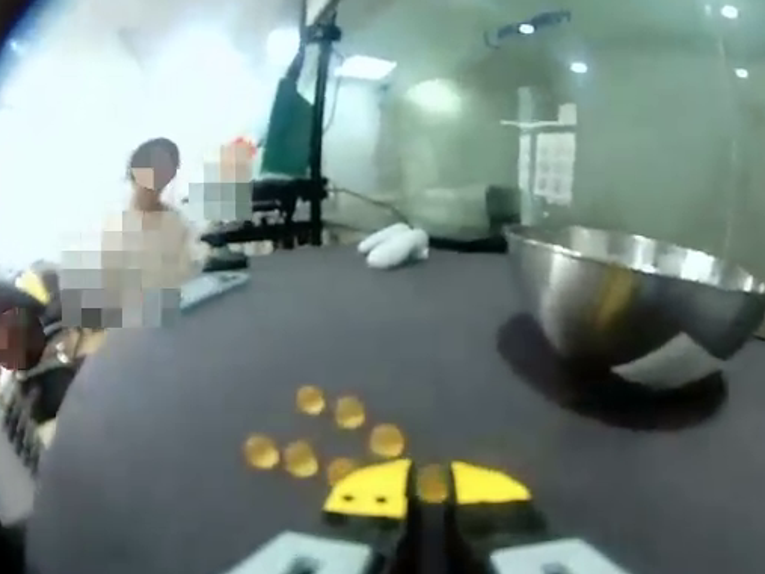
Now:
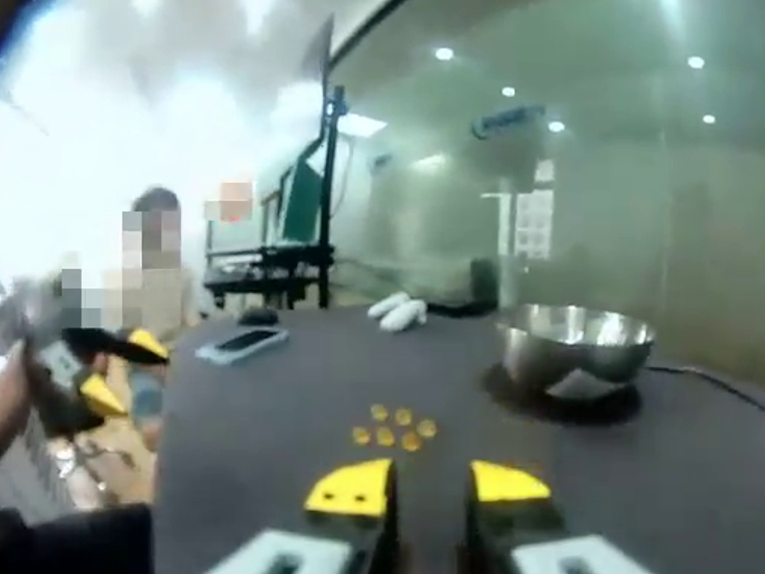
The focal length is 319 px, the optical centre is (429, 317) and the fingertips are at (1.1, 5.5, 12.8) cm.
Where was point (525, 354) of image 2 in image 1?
[578, 295]
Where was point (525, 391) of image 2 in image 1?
[563, 362]
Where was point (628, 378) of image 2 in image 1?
[733, 351]
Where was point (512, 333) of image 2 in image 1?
[553, 257]
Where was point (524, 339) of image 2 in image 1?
[576, 268]
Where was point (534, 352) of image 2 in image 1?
[598, 295]
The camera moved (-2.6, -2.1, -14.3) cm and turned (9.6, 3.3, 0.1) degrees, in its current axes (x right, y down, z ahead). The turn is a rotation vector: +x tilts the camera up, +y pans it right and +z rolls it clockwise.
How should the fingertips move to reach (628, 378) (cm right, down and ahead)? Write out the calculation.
In image 1: (733, 351)
Lens distortion: too large to triangulate
Estimated depth ≈ 27.5 cm
Right of the camera ≈ 20.3 cm
Down from the camera ≈ 6.2 cm
From the fingertips = (right, down, depth) - fingertips = (20.3, 6.2, 27.5) - (1.1, 5.5, 12.8) = (19.2, 0.7, 14.7) cm
If I closed now, would that point be between the fingertips? no
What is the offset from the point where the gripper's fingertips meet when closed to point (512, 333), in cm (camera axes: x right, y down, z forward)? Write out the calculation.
In image 1: (553, 257)
Lens distortion: too large to triangulate
Estimated depth ≈ 29.5 cm
Right of the camera = (x - centre x) × depth / focal length = (512 - 429) × 29.5 / 319 = 7.7 cm
Down from the camera = (y - centre y) × depth / focal length = (333 - 317) × 29.5 / 319 = 1.5 cm
From the fingertips = (right, down, depth) - fingertips = (7.7, 1.5, 29.5) - (1.1, 5.5, 12.8) = (6.6, -4.0, 16.7) cm
If I closed now, would that point be between the fingertips? no
